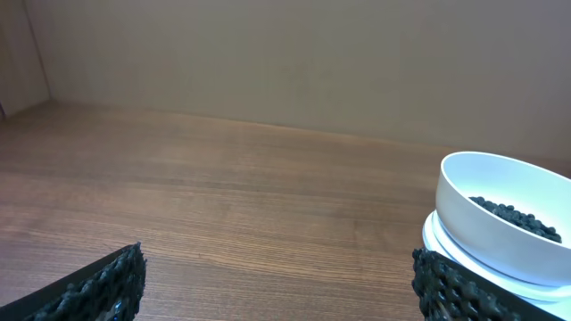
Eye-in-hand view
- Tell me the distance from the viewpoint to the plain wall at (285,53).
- 0.55 m
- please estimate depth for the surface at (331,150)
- 0.55 m
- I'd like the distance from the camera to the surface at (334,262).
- 0.31 m
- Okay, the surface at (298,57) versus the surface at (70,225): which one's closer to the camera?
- The surface at (70,225)
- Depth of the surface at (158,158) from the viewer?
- 0.45 m
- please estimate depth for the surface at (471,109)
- 0.58 m
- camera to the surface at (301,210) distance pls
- 0.38 m
